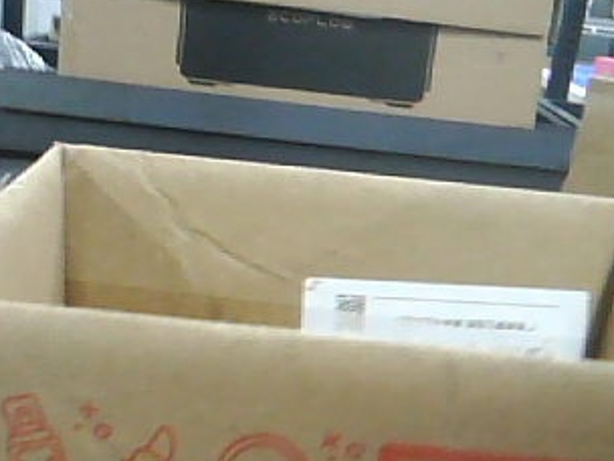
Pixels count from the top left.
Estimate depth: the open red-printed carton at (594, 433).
207 millimeters
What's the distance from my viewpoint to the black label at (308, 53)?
944 millimeters
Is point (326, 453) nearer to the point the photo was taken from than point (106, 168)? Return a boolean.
true
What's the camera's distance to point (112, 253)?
336 millimeters
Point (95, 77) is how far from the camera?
922 millimeters
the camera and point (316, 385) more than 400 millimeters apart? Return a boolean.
false
